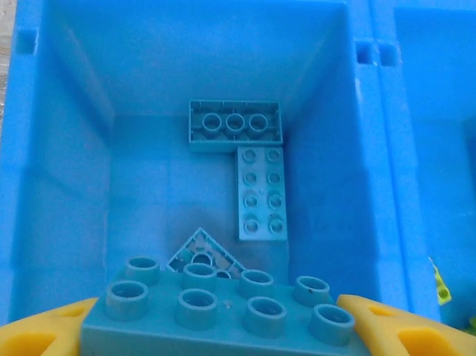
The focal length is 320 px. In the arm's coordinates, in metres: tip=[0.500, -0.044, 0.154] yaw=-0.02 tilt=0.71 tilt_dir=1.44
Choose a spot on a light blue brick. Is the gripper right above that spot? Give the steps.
Light blue brick: pixel (222, 344)
Where the gripper would land: (222, 317)
Error right in the image: about -0.003 m
Error up in the image: about -0.002 m
Image right, in the arm's axes = (cos(yaw), sin(yaw)) = (cos(-0.02), sin(-0.02)) = (1.000, -0.020)
Image up, in the arm's axes = (-sin(yaw), cos(yaw)) = (0.020, 1.000)
Move = error right * image right + error up * image up = -0.003 * (1.000, -0.020) + (-0.002) * (0.020, 1.000) = (-0.003, -0.002) m
Goal = tip + move = (0.500, -0.044) + (-0.003, -0.002) = (0.497, -0.046) m
Distance to move = sqrt((-0.003)^2 + (-0.002)^2) = 0.004 m
Lined up (within 0.02 m)? 0.004 < 0.02, so yes
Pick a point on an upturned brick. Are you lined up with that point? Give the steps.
Upturned brick: pixel (234, 124)
Where the gripper would land: (222, 317)
Error right in the image: about 0.018 m
Error up in the image: about 0.115 m
Image right, in the arm's axes = (cos(yaw), sin(yaw)) = (cos(-0.02), sin(-0.02)) = (1.000, -0.020)
Image up, in the arm's axes = (-sin(yaw), cos(yaw)) = (0.020, 1.000)
Move = error right * image right + error up * image up = 0.018 * (1.000, -0.020) + 0.115 * (0.020, 1.000) = (0.020, 0.115) m
Goal = tip + move = (0.500, -0.044) + (0.020, 0.115) = (0.520, 0.071) m
Distance to move = sqrt(0.020^2 + 0.115^2) = 0.117 m
Lined up (within 0.02 m)? 0.117 >= 0.02, so no
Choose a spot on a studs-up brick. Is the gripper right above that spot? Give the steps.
Studs-up brick: pixel (262, 194)
Where the gripper would land: (222, 317)
Error right in the image: about 0.037 m
Error up in the image: about 0.066 m
Image right, in the arm's axes = (cos(yaw), sin(yaw)) = (cos(-0.02), sin(-0.02)) = (1.000, -0.020)
Image up, in the arm's axes = (-sin(yaw), cos(yaw)) = (0.020, 1.000)
Move = error right * image right + error up * image up = 0.037 * (1.000, -0.020) + 0.066 * (0.020, 1.000) = (0.038, 0.065) m
Goal = tip + move = (0.500, -0.044) + (0.038, 0.065) = (0.538, 0.021) m
Distance to move = sqrt(0.038^2 + 0.065^2) = 0.075 m
Lined up (within 0.02 m)? 0.075 >= 0.02, so no
